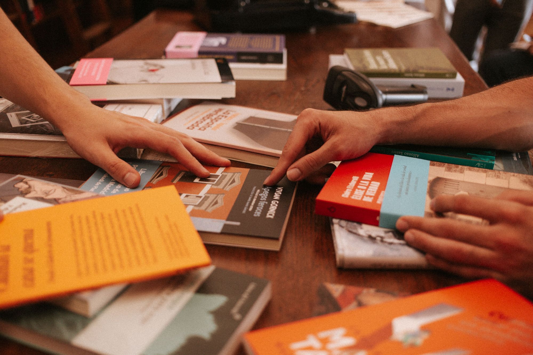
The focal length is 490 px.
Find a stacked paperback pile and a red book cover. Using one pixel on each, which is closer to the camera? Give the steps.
Stacked paperback pile: pixel (405, 68), depth ≈ 74.4 cm
Red book cover: pixel (356, 189), depth ≈ 49.3 cm
Compare the depths: 49.3 < 74.4
Closer: red book cover
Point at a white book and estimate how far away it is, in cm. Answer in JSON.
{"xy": [234, 131], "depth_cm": 60.8}
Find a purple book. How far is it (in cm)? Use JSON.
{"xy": [244, 48], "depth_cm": 82.5}
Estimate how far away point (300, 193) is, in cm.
53.7
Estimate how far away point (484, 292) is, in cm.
41.1
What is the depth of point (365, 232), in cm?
46.4
